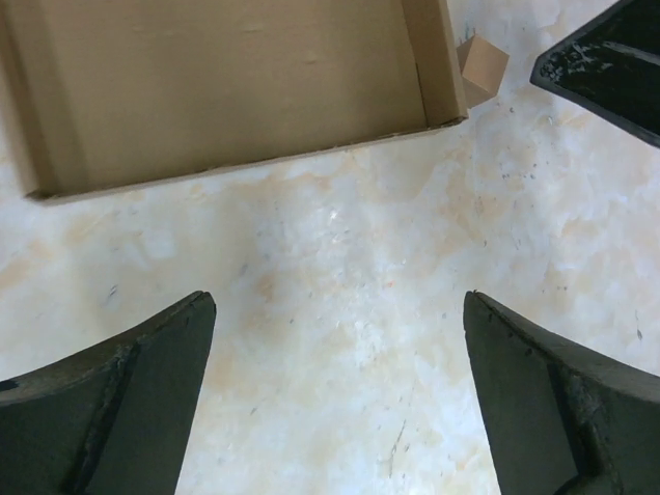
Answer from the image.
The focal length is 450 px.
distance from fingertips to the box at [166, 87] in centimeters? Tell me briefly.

14.0 cm, roughly.

